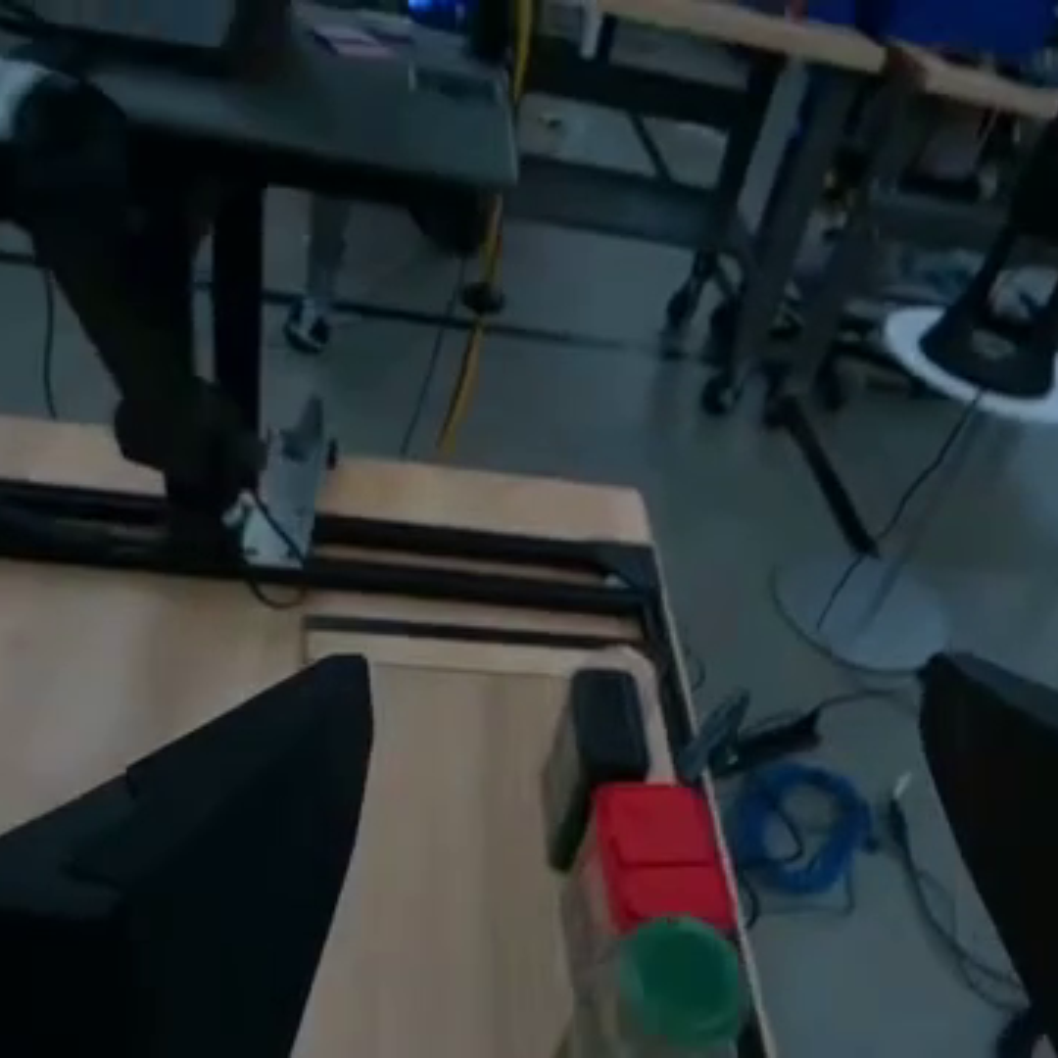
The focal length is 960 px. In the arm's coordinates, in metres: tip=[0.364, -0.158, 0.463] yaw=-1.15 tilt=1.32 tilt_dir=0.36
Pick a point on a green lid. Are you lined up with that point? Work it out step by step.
Green lid: at (683, 988)
Spot straight below the gripper: below the image
Offset right in the image: about 0.080 m
Offset up in the image: about 0.089 m
Image right, in the arm's axes = (cos(yaw), sin(yaw)) = (cos(-1.15), sin(-1.15)) = (0.408, -0.913)
Image up, in the arm's axes = (-sin(yaw), cos(yaw)) = (0.913, 0.408)
Move = offset right * image right + offset up * image up = 0.080 * (0.408, -0.913) + 0.089 * (0.913, 0.408) = (0.114, -0.037) m
New position = tip + move = (0.364, -0.158) + (0.114, -0.037) = (0.478, -0.195) m
Distance to move = sqrt(0.114^2 + (-0.037)^2) = 0.120 m
Lined up (within 0.02 m)? 0.120 >= 0.02, so no
